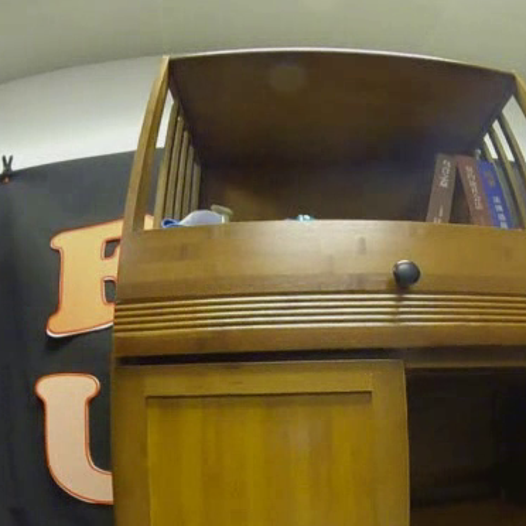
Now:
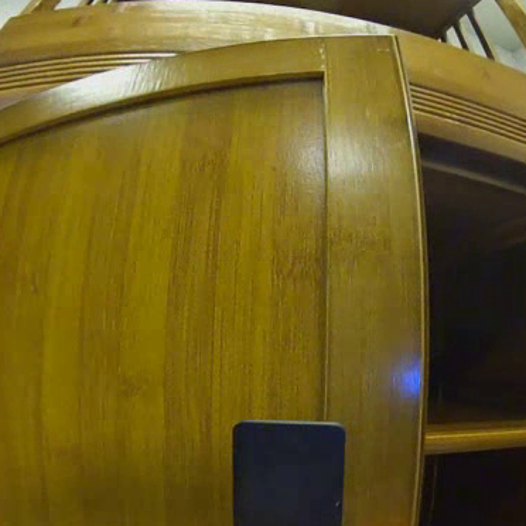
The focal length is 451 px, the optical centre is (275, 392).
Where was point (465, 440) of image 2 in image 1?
out of view
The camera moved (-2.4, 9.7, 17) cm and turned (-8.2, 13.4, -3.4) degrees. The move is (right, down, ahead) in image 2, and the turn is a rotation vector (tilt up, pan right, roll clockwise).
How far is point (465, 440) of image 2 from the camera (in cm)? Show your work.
In image 1: out of view, so can't triangulate
Depth by eye: about 29.4 cm
